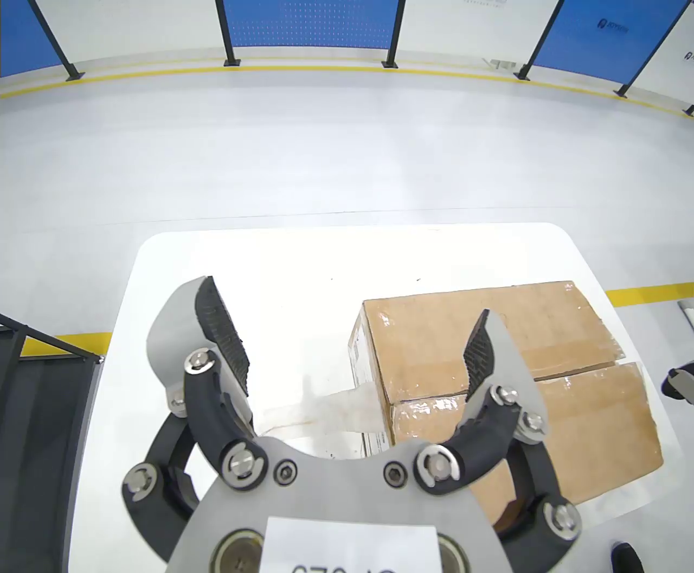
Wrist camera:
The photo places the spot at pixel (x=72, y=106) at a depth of 1.81 m.
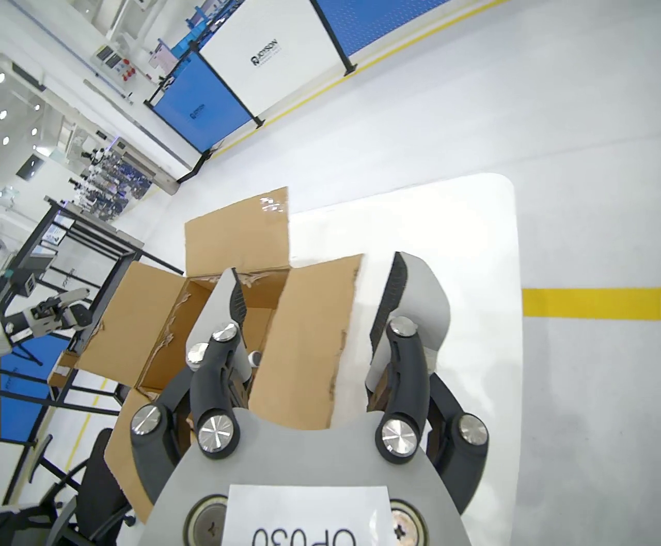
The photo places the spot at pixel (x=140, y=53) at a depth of 3.47 m.
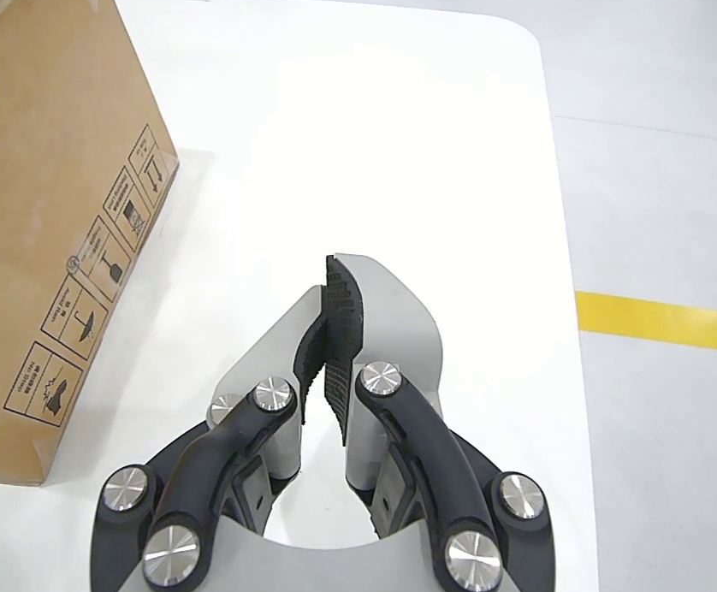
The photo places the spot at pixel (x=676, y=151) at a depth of 1.23 m.
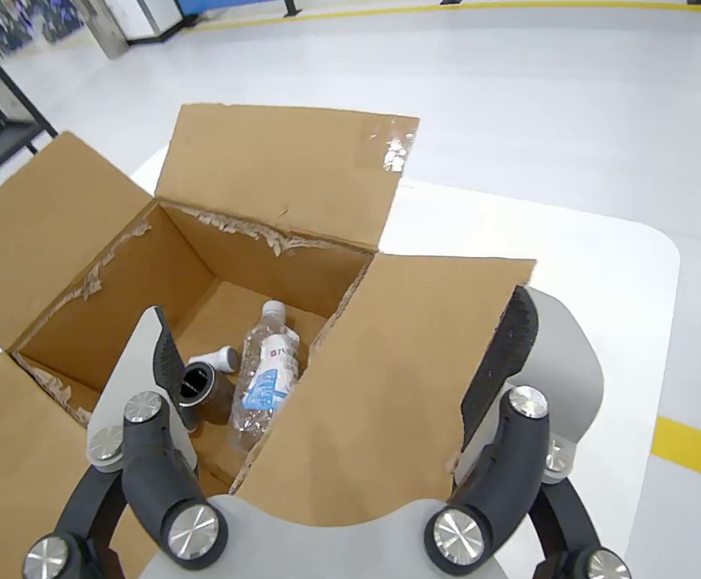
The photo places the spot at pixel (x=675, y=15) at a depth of 1.80 m.
